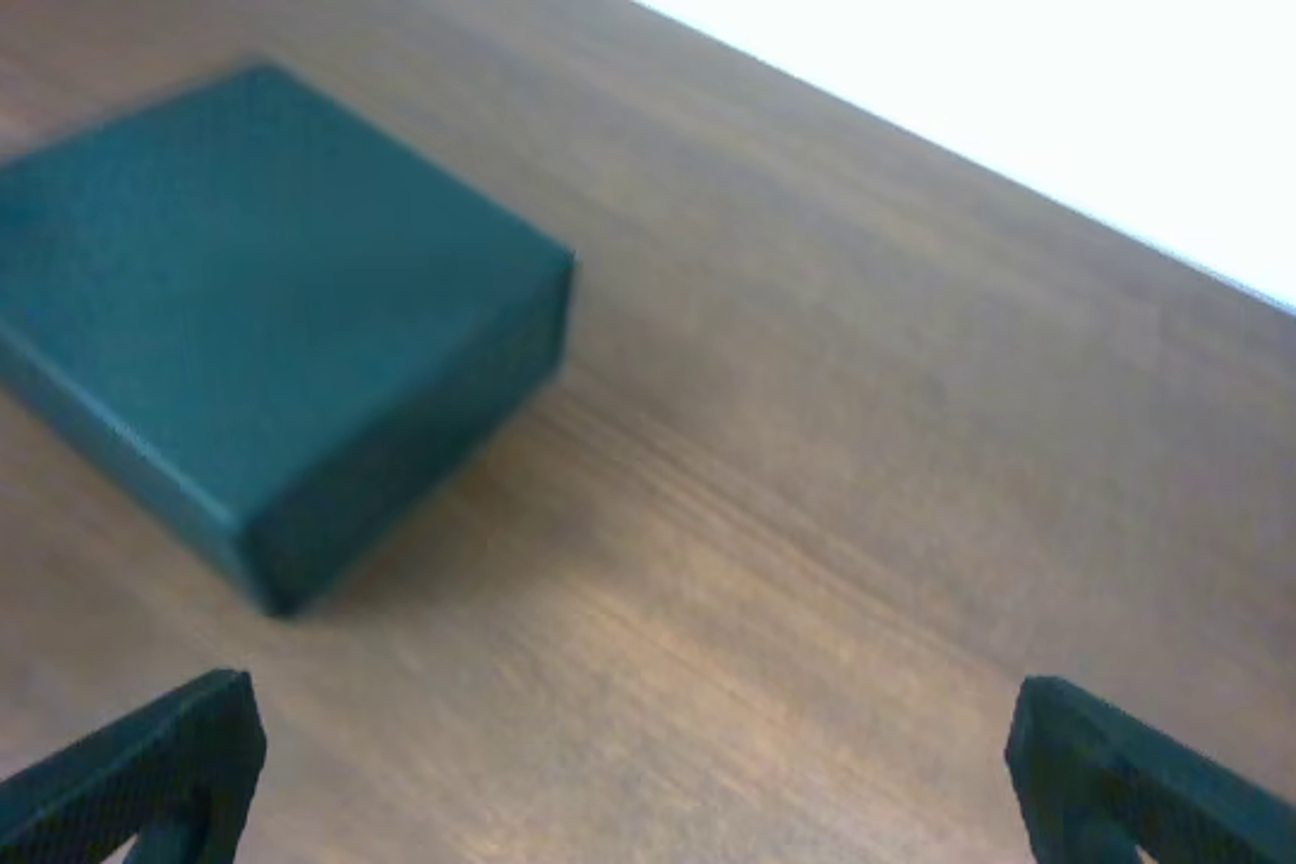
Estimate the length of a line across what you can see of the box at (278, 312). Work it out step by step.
Actual size ~ 21.6 cm
Edges: (73, 137), (456, 464)
Size in pixels = sqrt((456 - 73)**2 + (464 - 137)**2) = 504 px
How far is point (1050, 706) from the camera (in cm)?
8.6
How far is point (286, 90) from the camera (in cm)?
37.9
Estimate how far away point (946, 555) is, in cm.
39.0
